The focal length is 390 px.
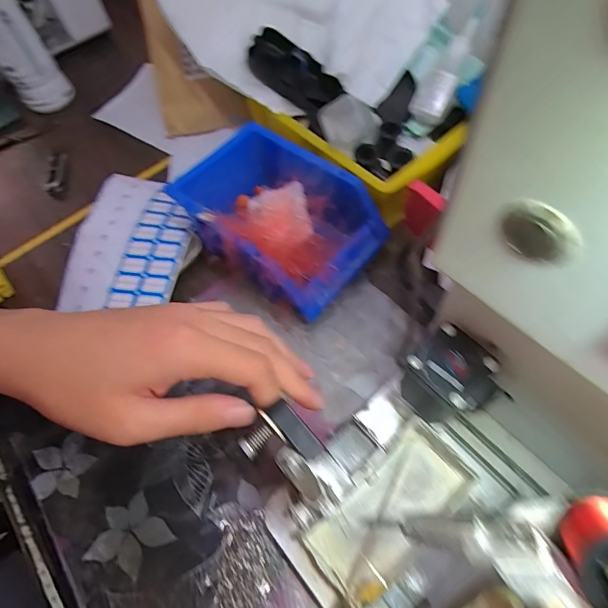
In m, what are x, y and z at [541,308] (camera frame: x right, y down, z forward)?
(0.078, 0.001, 0.126)

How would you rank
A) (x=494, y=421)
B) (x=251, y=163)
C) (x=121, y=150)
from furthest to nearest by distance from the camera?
(x=121, y=150) → (x=251, y=163) → (x=494, y=421)

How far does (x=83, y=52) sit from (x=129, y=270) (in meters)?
0.464

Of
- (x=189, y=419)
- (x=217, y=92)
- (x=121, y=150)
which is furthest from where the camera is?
(x=121, y=150)

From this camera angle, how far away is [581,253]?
105 millimetres

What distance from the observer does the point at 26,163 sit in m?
0.523

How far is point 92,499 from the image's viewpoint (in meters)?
0.312

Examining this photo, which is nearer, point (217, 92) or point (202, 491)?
point (202, 491)

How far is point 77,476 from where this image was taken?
32.4 cm

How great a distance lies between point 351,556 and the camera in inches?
10.23

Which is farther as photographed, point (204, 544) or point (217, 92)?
point (217, 92)

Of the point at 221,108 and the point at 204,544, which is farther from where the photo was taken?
the point at 221,108

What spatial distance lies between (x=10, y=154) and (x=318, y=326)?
0.506 metres

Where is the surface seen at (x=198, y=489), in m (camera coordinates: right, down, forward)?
(-0.082, 0.145, 0.311)

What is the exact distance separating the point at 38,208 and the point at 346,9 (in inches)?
16.67

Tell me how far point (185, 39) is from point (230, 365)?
1.437 ft

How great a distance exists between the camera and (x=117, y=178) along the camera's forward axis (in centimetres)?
45.2

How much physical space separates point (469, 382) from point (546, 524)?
0.083 m

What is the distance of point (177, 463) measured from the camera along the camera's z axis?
0.321m

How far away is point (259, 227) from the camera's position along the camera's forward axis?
0.349 m

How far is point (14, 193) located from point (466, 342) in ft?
1.853

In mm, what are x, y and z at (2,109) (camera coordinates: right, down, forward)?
(-454, -294, 594)

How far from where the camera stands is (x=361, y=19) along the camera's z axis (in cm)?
40.2
